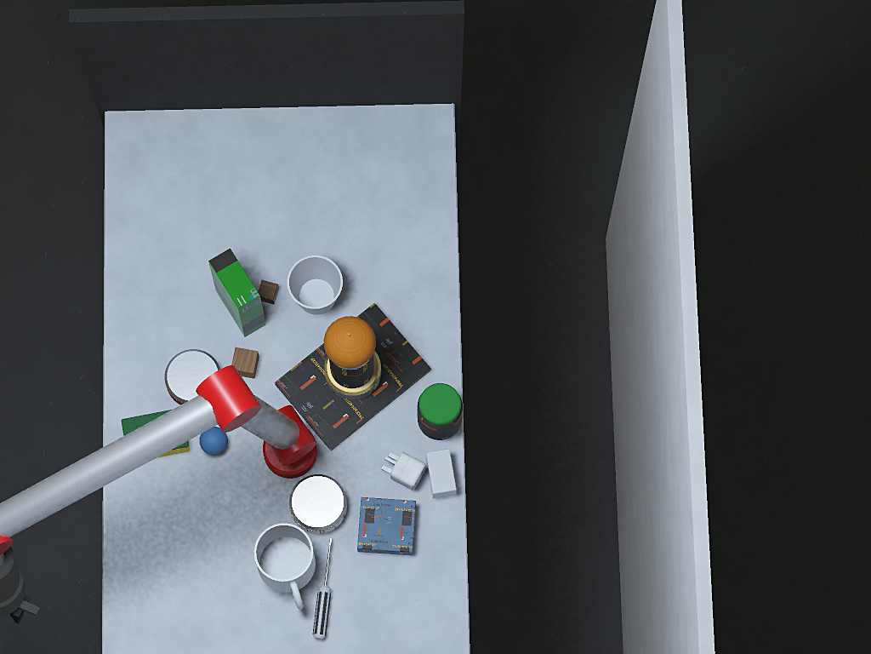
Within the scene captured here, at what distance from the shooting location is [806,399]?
513.8 cm

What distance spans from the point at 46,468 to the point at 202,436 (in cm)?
92.2

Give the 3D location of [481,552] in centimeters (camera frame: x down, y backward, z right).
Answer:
(39.9, -506.2, 8.2)

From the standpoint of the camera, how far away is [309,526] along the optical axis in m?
4.22

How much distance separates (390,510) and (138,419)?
15.77 inches

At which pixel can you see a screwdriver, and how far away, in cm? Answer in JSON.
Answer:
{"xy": [322, 605], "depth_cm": 420.2}

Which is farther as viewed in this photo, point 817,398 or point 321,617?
point 817,398

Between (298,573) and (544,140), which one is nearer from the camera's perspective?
(298,573)

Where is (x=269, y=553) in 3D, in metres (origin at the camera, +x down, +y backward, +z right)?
(0.335, -4.237, -0.247)

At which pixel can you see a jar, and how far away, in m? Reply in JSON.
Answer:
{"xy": [440, 411], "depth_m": 4.192}

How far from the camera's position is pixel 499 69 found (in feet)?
17.39

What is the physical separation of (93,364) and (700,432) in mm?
1691

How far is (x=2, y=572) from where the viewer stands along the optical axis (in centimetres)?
389.5

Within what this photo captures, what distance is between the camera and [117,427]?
4291 mm

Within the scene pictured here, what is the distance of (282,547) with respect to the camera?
424.0cm

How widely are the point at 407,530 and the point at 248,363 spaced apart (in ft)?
1.15

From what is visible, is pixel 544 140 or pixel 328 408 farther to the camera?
pixel 544 140

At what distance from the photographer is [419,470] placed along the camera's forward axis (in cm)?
423.4

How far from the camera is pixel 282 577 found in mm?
4228
